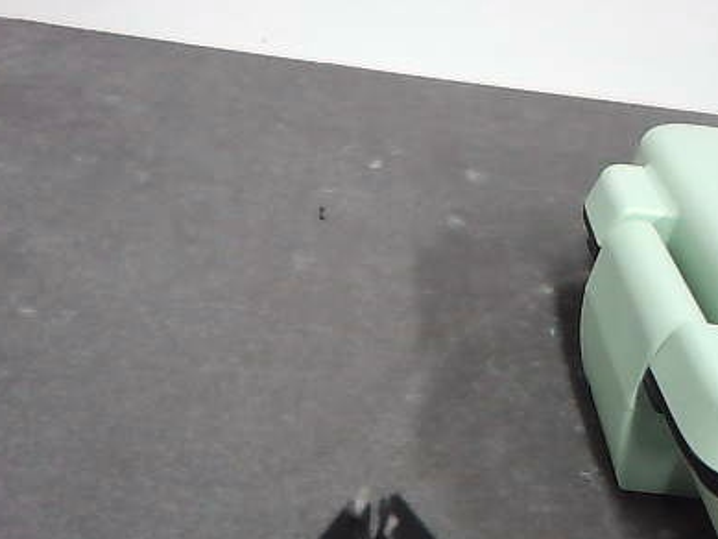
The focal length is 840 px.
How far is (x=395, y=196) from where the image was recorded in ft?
1.62

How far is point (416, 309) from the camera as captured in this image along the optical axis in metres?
0.39

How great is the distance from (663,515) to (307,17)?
1.694 ft

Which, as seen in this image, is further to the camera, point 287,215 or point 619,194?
point 287,215

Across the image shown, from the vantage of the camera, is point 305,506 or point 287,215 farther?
point 287,215

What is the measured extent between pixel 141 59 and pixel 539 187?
0.33 m

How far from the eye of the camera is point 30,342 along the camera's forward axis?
0.33 metres

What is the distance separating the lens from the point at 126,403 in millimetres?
308

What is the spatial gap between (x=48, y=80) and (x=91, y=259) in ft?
0.82

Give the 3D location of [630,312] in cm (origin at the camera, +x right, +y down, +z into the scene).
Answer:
(9.3, 1.5, 28.7)

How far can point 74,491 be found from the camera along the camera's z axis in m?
0.27

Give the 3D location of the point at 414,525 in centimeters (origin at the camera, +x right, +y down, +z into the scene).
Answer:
(0.7, 3.3, 10.5)

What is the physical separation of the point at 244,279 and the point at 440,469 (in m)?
0.14

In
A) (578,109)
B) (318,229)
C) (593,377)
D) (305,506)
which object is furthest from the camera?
(578,109)

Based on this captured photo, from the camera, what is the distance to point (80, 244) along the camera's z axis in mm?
403

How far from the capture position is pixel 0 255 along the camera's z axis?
15.25 inches

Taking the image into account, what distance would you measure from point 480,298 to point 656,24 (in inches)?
15.57

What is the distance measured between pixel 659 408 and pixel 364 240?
0.22m

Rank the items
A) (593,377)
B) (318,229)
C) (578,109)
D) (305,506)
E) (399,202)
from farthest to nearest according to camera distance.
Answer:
(578,109) > (399,202) > (318,229) > (593,377) > (305,506)

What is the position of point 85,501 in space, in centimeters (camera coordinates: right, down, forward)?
(-8.7, 7.4, 26.6)

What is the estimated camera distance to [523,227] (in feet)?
1.55

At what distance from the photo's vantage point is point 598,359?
1.050 feet

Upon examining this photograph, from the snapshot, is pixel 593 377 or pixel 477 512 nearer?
pixel 477 512
